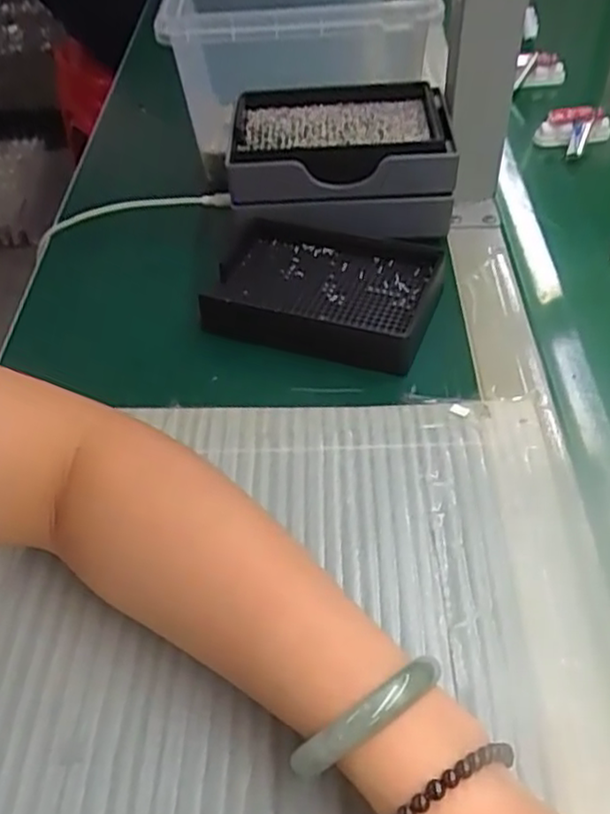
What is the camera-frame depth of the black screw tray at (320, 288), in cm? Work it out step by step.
Edges: (220, 267), (434, 311)
Real span parallel to the image plane ≈ 14.3 cm
Span in the image = √((434 - 220)² + (311 - 267)²) = 218 px
Focal length ≈ 680 px
Depth = focal length · real span / span in the image = 680 · 14.3 / 218 = 44.6 cm
